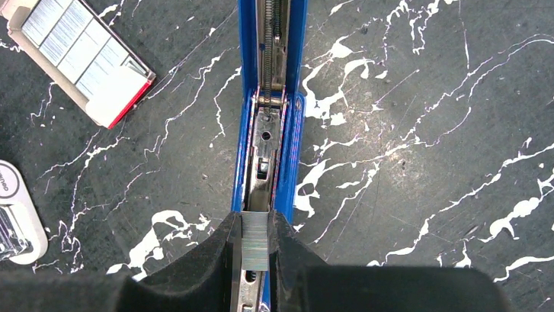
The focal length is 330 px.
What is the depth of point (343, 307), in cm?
3.2
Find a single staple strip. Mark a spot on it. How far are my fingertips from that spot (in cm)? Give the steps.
Where the fingertips would meet: at (254, 218), depth ≈ 14.9 cm
Single staple strip: at (254, 252), depth ≈ 15.8 cm
Ahead = object depth − fingertip depth = 15.8 − 14.9 = 0.9 cm
Right of the fingertips ≈ -0.1 cm
Down from the fingertips ≈ 1.7 cm
Distance = √(ahead² + right² + down²) = √(0.9² + (-0.1)² + 1.7²) = 1.9 cm
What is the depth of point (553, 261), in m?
0.178
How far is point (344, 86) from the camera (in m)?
0.169
